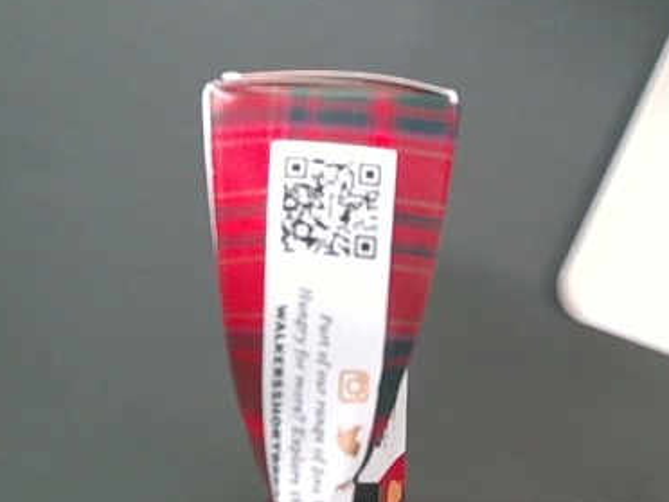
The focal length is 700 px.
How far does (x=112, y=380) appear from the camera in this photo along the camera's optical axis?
1.887ft

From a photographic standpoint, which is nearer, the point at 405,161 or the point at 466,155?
the point at 405,161

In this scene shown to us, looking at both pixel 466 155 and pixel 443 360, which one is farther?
pixel 443 360

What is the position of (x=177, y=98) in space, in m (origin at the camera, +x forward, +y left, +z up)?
(0.523, 0.114, 0.111)

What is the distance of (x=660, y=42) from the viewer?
49.6 cm

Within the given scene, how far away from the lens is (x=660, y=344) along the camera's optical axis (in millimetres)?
546

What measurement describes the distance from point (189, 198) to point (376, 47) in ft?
0.586

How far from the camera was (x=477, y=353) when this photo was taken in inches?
21.89

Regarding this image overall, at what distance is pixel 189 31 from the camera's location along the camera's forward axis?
51.2cm

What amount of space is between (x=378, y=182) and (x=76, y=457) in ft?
1.862

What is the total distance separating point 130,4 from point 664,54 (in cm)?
38.3

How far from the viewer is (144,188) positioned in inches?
21.21

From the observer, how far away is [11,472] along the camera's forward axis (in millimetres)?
598

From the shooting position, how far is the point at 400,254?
106 mm

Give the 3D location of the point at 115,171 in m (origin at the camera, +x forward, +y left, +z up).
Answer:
(0.537, 0.163, 0.059)

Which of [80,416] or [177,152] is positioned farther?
[80,416]

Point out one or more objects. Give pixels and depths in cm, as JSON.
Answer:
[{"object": "box", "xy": [333, 299], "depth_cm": 10.6}]

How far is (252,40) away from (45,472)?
1.302ft
